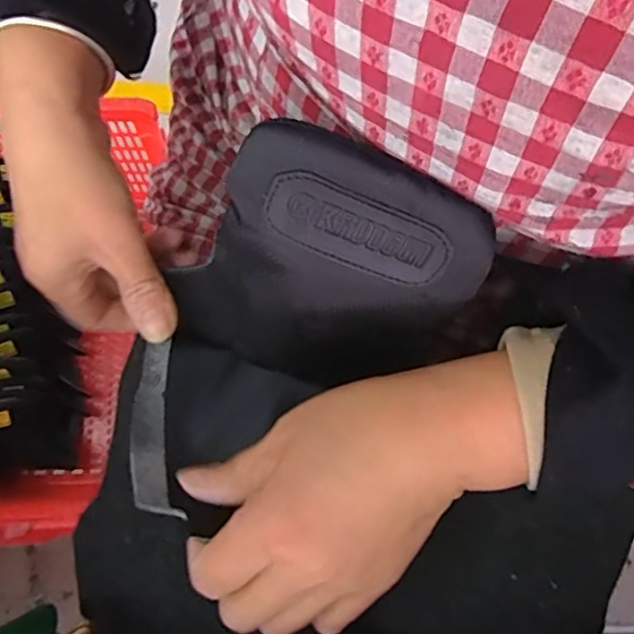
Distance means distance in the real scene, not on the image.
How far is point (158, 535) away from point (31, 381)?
2.177 ft

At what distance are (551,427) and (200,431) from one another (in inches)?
6.58

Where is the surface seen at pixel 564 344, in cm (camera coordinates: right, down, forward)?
(9.6, 1.1, 23.4)

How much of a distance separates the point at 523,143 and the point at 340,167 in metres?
0.07

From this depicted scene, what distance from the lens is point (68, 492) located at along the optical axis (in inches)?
38.77

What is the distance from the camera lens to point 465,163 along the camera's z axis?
19.5cm

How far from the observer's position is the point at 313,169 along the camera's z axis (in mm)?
220

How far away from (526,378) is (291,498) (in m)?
0.10

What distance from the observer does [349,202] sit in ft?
0.74

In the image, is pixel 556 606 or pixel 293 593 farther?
pixel 556 606

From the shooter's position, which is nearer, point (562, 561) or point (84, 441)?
point (562, 561)

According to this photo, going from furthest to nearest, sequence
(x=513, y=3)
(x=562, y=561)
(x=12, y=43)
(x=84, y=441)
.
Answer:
1. (x=84, y=441)
2. (x=562, y=561)
3. (x=12, y=43)
4. (x=513, y=3)

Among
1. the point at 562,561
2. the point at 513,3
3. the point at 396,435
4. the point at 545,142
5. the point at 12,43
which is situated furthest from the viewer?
the point at 562,561

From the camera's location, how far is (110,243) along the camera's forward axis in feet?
0.98

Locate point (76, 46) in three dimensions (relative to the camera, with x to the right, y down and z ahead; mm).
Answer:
(-113, -127, 285)

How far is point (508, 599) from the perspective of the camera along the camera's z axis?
33.8 cm

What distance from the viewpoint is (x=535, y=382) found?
232 mm

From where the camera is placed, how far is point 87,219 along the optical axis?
294mm

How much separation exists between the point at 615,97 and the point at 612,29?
0.02 m

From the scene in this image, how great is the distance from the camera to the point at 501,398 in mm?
235

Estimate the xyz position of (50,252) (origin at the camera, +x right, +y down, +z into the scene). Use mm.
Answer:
(-130, -31, 295)

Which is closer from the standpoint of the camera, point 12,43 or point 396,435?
point 396,435
